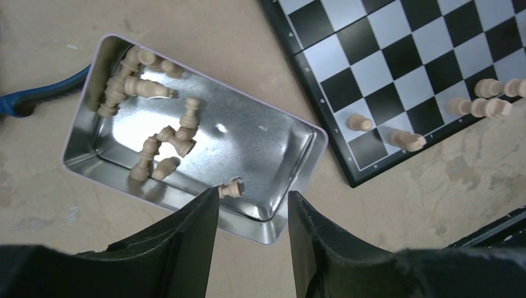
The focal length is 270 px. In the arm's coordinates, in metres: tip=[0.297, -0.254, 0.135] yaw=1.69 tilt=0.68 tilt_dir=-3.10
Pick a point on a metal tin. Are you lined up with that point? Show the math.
Metal tin: at (258, 145)
Where the gripper would land if lowered straight down: (250, 155)
Gap right in the picture ≈ 0.008 m
Gap up in the picture ≈ 0.010 m
Picture right, in the arm's axes = (cos(yaw), sin(yaw)) = (cos(1.69), sin(1.69)) = (-0.119, 0.993)
Picture up, in the arm's axes = (-sin(yaw), cos(yaw)) = (-0.993, -0.119)
Move = gap right · picture right + gap up · picture up = 0.008 · (-0.119, 0.993) + 0.010 · (-0.993, -0.119) = (-0.011, 0.007) m
Goal = tip + move = (0.297, -0.254) + (-0.011, 0.007) = (0.286, -0.247) m
Distance to move = √((-0.011)² + 0.007²) = 0.013 m
Lined up (within 0.02 m)? 0.013 < 0.02, so yes
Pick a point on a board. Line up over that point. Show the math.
Board: at (387, 56)
Where the gripper would land if lowered straight down: (250, 155)
Gap right in the picture ≈ 0.127 m
Gap up in the picture ≈ 0.096 m
Picture right, in the arm's axes = (cos(yaw), sin(yaw)) = (cos(1.69), sin(1.69)) = (-0.119, 0.993)
Picture up, in the arm's axes = (-sin(yaw), cos(yaw)) = (-0.993, -0.119)
Move = gap right · picture right + gap up · picture up = 0.127 · (-0.119, 0.993) + 0.096 · (-0.993, -0.119) = (-0.110, 0.115) m
Goal = tip + move = (0.297, -0.254) + (-0.110, 0.115) = (0.187, -0.139) m
Distance to move = √((-0.110)² + 0.115²) = 0.159 m
Lined up before moving (within 0.02 m)? 0.159 ≥ 0.02, so no
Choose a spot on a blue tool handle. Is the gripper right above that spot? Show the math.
Blue tool handle: at (18, 102)
Where the gripper would land if lowered straight down: (250, 155)
Gap right in the picture ≈ -0.196 m
Gap up in the picture ≈ 0.050 m
Picture right, in the arm's axes = (cos(yaw), sin(yaw)) = (cos(1.69), sin(1.69)) = (-0.119, 0.993)
Picture up, in the arm's axes = (-sin(yaw), cos(yaw)) = (-0.993, -0.119)
Move = gap right · picture right + gap up · picture up = -0.196 · (-0.119, 0.993) + 0.050 · (-0.993, -0.119) = (-0.026, -0.201) m
Goal = tip + move = (0.297, -0.254) + (-0.026, -0.201) = (0.271, -0.455) m
Distance to move = √((-0.026)² + (-0.201)²) = 0.203 m
Lined up (within 0.02 m)? 0.203 ≥ 0.02, so no
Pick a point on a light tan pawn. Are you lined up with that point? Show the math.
Light tan pawn: at (408, 141)
Where the gripper would land if lowered straight down: (250, 155)
Gap right in the picture ≈ 0.137 m
Gap up in the picture ≈ 0.020 m
Picture right, in the arm's axes = (cos(yaw), sin(yaw)) = (cos(1.69), sin(1.69)) = (-0.119, 0.993)
Picture up, in the arm's axes = (-sin(yaw), cos(yaw)) = (-0.993, -0.119)
Move = gap right · picture right + gap up · picture up = 0.137 · (-0.119, 0.993) + 0.020 · (-0.993, -0.119) = (-0.036, 0.134) m
Goal = tip + move = (0.297, -0.254) + (-0.036, 0.134) = (0.261, -0.120) m
Distance to move = √((-0.036)² + 0.134²) = 0.139 m
Lined up (within 0.02 m)? 0.139 ≥ 0.02, so no
